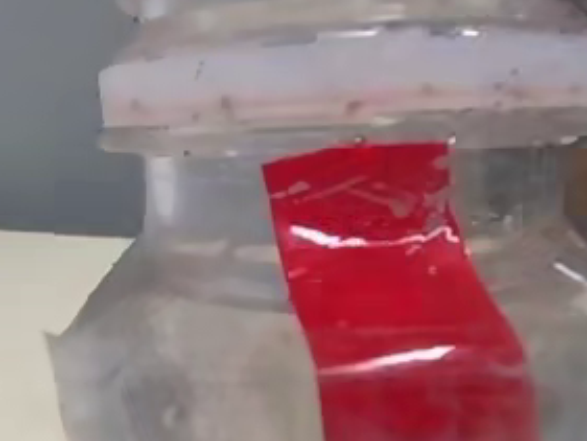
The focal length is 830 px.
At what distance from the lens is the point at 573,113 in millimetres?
67

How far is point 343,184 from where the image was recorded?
0.061 m

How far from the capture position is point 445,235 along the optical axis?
0.061 meters

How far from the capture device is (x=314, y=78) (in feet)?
0.205

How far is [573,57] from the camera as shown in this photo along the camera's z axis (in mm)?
66

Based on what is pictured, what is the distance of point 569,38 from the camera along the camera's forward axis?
0.216 feet

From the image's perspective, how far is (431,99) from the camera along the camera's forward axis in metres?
0.063

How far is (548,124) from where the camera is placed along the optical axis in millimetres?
66

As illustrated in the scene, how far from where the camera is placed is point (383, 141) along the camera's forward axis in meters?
0.062
